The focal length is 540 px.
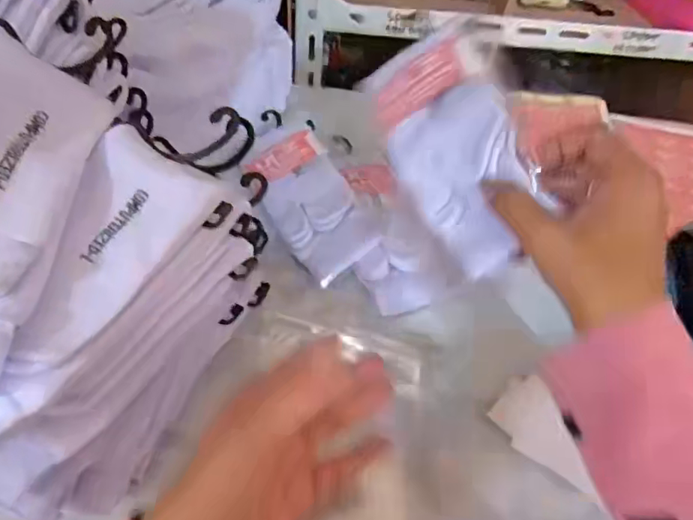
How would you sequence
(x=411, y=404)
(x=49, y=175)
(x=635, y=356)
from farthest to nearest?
(x=411, y=404)
(x=49, y=175)
(x=635, y=356)

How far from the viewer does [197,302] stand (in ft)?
1.050

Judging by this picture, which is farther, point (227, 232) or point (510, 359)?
point (510, 359)

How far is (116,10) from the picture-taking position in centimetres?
40.6

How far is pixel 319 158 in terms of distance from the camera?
50.0 centimetres

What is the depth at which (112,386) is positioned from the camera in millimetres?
287

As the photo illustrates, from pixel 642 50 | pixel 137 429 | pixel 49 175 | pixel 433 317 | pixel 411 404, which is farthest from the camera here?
pixel 642 50

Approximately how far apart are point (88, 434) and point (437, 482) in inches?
8.72

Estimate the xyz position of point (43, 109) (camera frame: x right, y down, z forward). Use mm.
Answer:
(-164, -81, 284)

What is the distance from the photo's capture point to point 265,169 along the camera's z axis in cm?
50.5

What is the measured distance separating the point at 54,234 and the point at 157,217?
0.054 meters

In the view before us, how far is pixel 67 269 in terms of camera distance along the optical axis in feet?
0.910

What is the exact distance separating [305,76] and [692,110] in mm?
507

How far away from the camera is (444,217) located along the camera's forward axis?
0.331 m

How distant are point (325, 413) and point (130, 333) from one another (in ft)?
0.369

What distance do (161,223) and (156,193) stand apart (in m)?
0.021

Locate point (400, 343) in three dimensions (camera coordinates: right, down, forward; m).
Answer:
(0.042, 0.065, 0.431)

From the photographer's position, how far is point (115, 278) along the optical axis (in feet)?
0.909

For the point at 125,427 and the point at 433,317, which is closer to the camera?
the point at 125,427

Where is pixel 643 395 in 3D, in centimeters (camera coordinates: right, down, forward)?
(13.2, 6.0, 25.1)

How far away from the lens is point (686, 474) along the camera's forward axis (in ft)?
0.788

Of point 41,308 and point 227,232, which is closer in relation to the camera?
point 41,308

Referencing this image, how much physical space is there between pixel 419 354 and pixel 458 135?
0.177m
